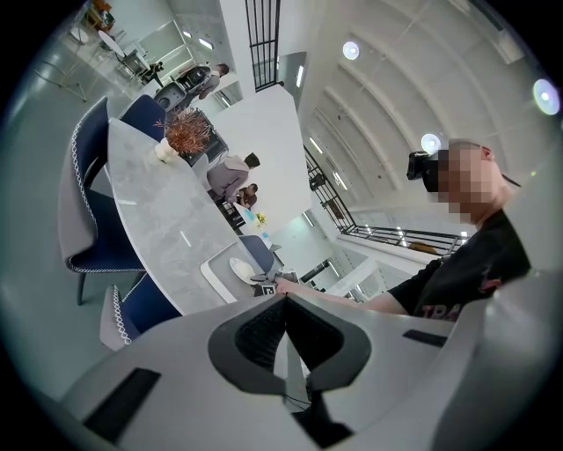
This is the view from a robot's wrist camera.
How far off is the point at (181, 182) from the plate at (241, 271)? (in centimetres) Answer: Looks like 52.8 centimetres.
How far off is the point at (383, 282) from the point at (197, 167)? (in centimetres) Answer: Looks like 465.0 centimetres.
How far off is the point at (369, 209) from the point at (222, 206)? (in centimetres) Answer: Looks like 596.7 centimetres.
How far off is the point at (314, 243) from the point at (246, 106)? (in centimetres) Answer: Looks like 565.6 centimetres.
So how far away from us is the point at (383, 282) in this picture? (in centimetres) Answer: Its depth is about 302.5 centimetres.
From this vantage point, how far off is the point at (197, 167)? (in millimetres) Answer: It's 1286 millimetres away.
